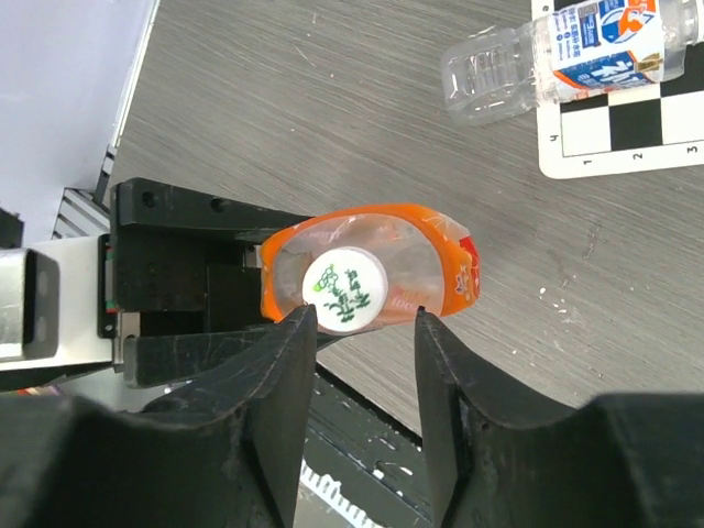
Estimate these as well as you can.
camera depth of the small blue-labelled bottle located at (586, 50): 12.9 in.
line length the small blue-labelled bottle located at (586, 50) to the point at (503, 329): 9.4 in.
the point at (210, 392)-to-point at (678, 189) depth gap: 11.0 in.
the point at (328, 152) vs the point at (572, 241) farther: The point at (328, 152).
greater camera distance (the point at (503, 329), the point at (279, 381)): The point at (503, 329).
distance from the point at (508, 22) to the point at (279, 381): 16.9 in.
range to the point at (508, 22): 16.4 in.
